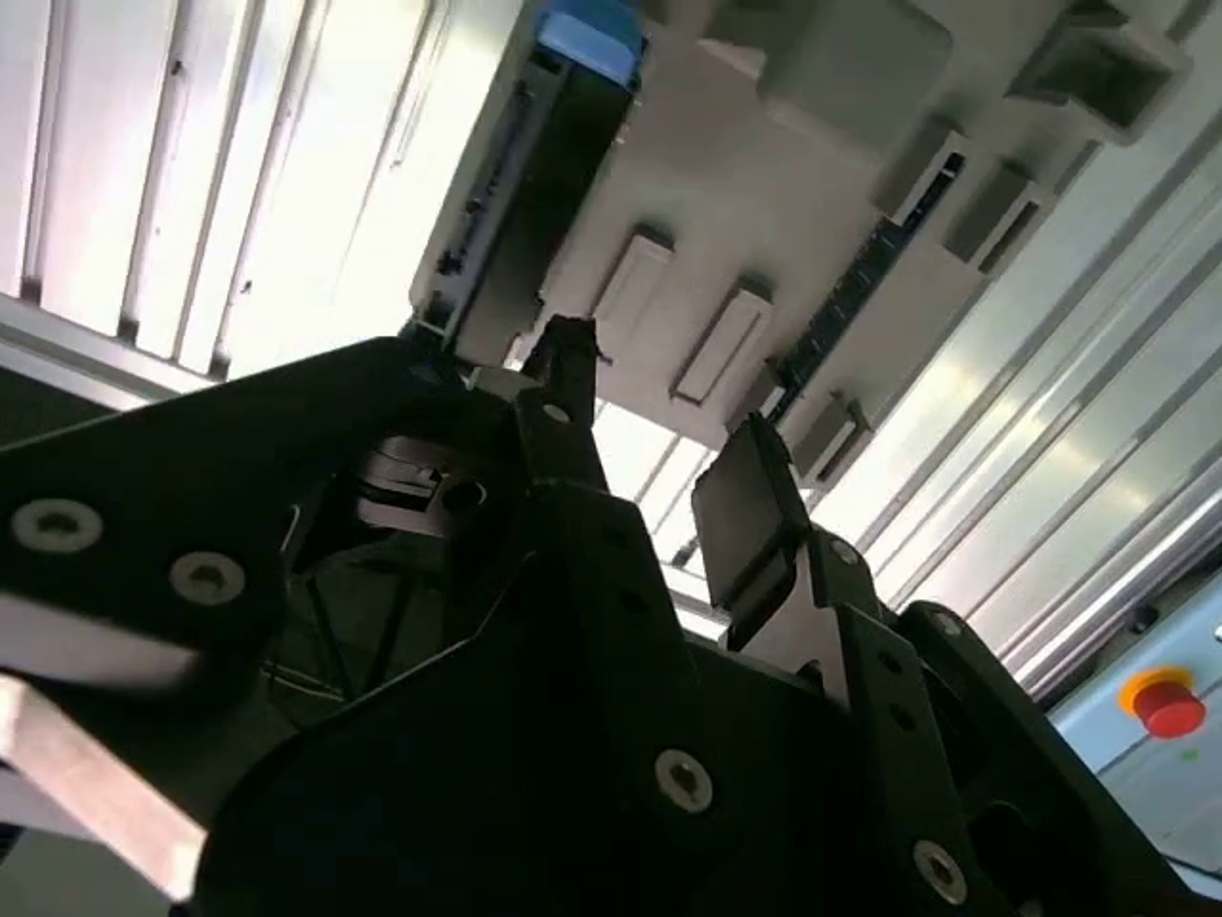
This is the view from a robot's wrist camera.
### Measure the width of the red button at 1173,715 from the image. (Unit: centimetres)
3.0

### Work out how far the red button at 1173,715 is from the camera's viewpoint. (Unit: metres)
0.379

